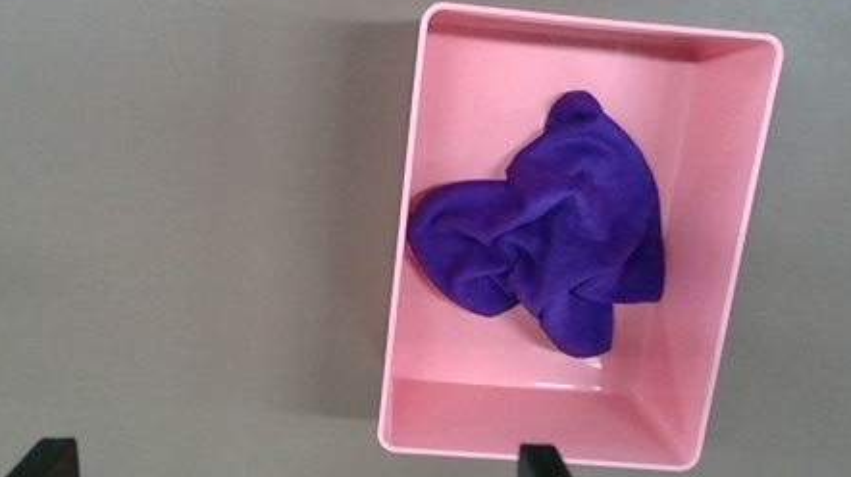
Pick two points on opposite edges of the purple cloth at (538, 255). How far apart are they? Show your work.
Real span ≈ 17.9 cm
Edges: (467, 307), (651, 174)
Apparent span = √((651 - 467)² + (307 - 174)²) = 227 px
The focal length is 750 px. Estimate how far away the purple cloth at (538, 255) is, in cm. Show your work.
Depth = focal length × real span / apparent span = 750 × 17.9 / 227 = 59.1 cm
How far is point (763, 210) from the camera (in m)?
0.605
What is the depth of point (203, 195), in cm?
59.2
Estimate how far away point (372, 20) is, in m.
0.567
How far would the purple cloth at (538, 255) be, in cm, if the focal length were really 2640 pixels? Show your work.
Depth = focal length × real span / apparent span = 2640 × 17.9 / 227 = 208.2 cm
